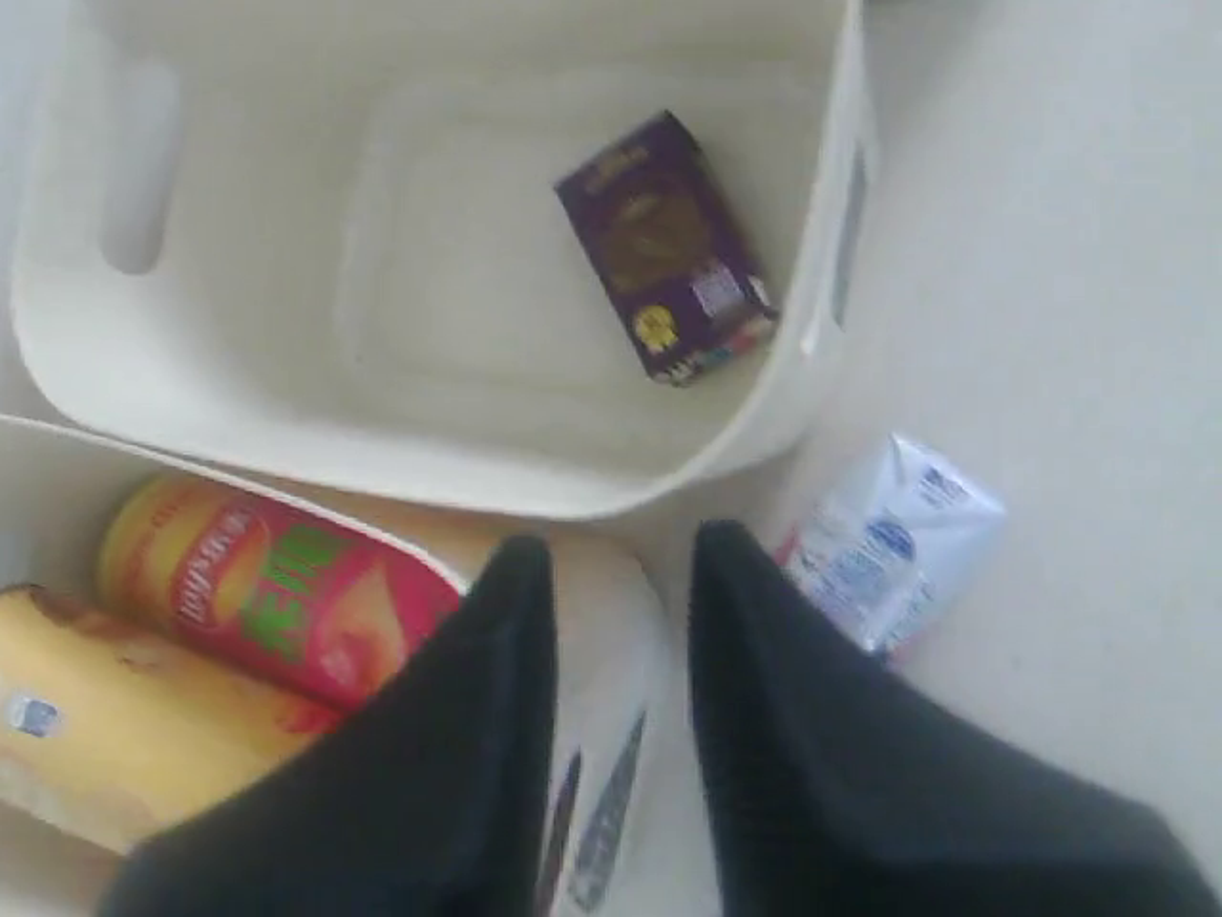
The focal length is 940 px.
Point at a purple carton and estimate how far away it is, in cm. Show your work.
Pixel: (663, 249)
Endpoints: (613, 144), (724, 362)
Size in the image = √((724 − 613)² + (362 − 144)²) = 245 px
Actual size ≈ 8.7 cm
Depth = focal length × actual size / size in the image = 940 × 8.7 / 245 = 33.4 cm
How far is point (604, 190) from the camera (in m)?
0.336
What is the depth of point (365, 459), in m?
0.311
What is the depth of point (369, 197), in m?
0.408
